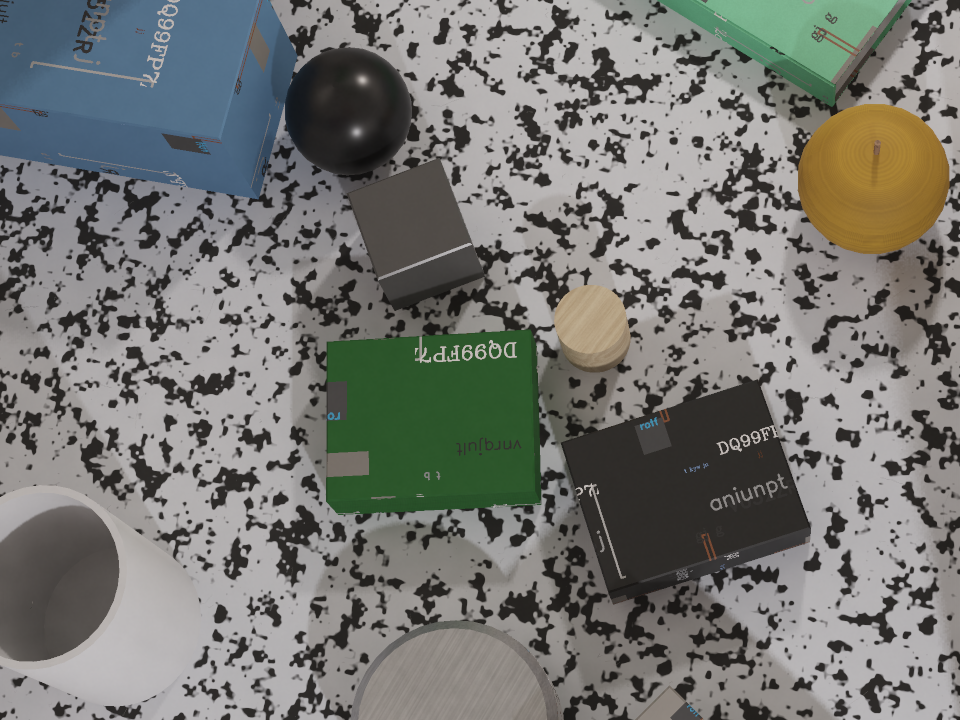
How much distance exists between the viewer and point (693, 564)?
32.69 inches

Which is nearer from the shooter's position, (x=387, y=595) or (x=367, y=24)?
(x=387, y=595)

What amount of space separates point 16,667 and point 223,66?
27.3cm

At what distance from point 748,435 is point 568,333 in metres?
0.088

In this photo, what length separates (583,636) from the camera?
0.856 metres

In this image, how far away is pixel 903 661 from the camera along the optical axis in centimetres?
83.5

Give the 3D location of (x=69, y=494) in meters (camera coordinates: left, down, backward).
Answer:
(0.159, 0.052, -0.791)

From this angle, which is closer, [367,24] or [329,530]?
[329,530]

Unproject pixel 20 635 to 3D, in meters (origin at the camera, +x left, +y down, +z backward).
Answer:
(0.192, 0.115, -0.851)

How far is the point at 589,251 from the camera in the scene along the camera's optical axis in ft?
2.971

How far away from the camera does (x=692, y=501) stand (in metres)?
0.838

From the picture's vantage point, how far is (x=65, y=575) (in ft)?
2.921

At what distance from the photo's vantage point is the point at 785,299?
887 mm

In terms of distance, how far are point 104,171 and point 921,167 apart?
372 millimetres

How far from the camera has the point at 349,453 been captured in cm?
86.5

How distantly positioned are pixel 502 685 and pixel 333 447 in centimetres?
12.7

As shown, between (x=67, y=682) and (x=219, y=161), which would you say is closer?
(x=67, y=682)

